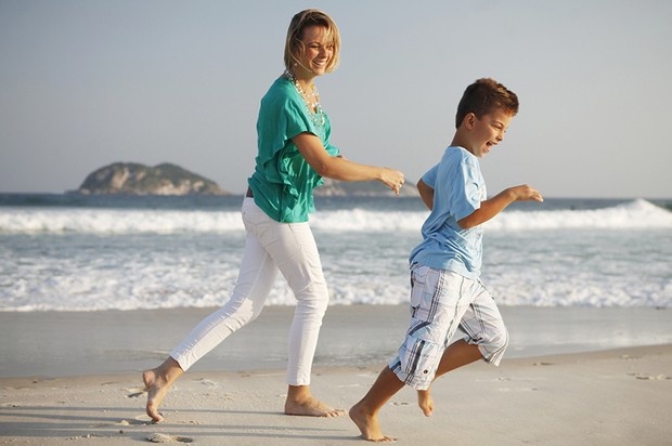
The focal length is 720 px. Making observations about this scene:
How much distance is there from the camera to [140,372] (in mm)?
4484

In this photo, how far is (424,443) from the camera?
297 cm

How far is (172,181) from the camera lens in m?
63.5

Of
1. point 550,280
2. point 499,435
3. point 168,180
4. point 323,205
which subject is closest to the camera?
point 499,435

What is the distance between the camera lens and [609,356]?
505cm

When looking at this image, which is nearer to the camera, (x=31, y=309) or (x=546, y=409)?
(x=546, y=409)

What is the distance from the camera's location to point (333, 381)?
4.22 m

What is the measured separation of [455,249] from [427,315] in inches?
11.0

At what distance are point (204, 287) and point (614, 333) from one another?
4578 mm

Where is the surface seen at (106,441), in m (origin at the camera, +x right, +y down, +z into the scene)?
(-0.94, 0.90, 2.96)

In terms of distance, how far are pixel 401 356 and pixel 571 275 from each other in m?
7.77

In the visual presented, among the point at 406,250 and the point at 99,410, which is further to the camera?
the point at 406,250

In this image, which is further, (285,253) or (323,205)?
(323,205)

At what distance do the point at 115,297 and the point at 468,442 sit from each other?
221 inches

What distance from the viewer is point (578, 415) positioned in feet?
11.2

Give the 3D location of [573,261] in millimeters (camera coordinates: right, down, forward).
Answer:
(3924, 635, 11867)

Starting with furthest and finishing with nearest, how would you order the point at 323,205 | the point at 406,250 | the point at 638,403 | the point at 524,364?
the point at 323,205 > the point at 406,250 > the point at 524,364 > the point at 638,403

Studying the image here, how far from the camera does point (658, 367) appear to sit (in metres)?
4.63

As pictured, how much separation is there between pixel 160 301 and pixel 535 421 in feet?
16.7

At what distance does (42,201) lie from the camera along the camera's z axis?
1763 inches

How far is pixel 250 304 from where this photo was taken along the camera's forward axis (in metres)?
3.31

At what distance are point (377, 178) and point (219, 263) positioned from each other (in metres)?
8.42

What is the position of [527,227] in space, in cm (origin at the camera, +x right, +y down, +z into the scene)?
(627, 16, 2359)
